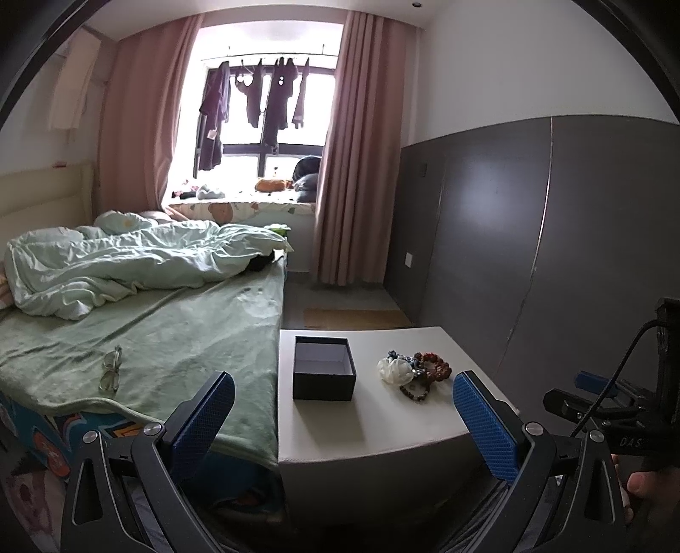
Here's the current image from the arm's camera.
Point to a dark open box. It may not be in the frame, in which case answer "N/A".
(324, 368)
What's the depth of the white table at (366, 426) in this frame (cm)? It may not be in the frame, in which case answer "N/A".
38 cm
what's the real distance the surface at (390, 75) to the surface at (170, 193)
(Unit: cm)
222 cm
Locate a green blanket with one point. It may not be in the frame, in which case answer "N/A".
(162, 332)
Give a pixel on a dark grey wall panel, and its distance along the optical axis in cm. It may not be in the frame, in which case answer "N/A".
(531, 238), 71 cm
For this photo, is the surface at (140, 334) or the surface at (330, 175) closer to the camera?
the surface at (140, 334)
